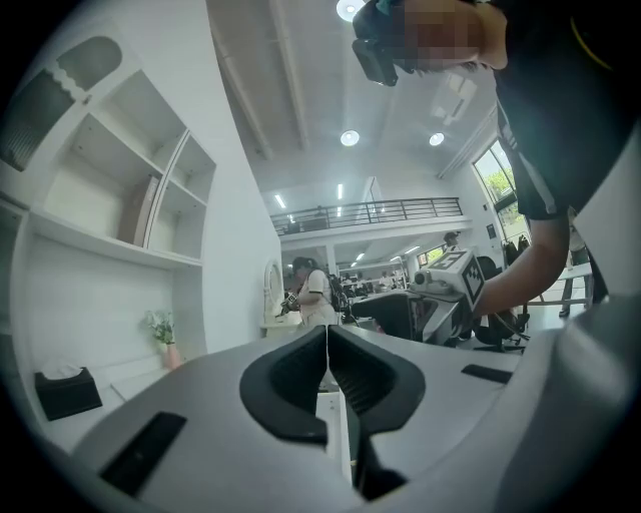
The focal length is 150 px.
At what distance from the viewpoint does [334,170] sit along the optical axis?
495.6 centimetres

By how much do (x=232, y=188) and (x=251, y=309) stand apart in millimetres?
1172

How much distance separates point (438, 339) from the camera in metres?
0.138

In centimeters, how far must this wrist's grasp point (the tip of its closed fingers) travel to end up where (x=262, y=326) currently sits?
176.9

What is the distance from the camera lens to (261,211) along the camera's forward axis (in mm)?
2049

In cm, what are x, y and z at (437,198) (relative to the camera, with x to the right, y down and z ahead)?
(450.9, -215.0, 495.5)

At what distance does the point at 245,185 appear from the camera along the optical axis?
1.543 m

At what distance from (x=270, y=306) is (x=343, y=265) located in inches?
156.38

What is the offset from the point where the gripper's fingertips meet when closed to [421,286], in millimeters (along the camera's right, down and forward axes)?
(151, 0, 108)

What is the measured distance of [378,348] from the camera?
6.8cm

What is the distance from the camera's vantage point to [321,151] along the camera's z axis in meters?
4.486

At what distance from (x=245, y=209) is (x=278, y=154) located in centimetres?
415.8

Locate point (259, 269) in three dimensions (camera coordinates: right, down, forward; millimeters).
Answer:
(-763, 191, 1760)

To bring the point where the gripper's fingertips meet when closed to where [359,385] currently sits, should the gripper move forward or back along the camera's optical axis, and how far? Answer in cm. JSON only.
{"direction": "back", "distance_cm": 4.0}

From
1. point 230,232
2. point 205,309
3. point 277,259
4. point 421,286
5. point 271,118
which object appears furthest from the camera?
point 271,118

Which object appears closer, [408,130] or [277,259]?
[277,259]

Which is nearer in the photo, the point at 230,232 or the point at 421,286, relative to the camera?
the point at 421,286

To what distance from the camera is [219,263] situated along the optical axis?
92.3cm

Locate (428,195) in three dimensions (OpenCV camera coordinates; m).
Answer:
(4.127, -2.254, 5.030)

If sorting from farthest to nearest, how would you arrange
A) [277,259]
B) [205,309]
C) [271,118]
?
[271,118] > [277,259] > [205,309]

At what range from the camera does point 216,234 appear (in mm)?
925

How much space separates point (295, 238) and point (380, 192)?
3.439 m

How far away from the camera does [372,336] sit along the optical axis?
8.1 cm

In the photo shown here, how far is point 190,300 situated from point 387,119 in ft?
19.260

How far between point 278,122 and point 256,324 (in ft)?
17.358

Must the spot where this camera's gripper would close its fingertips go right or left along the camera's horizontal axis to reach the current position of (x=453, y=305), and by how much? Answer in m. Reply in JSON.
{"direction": "right", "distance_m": 0.158}

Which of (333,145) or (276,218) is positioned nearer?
(333,145)
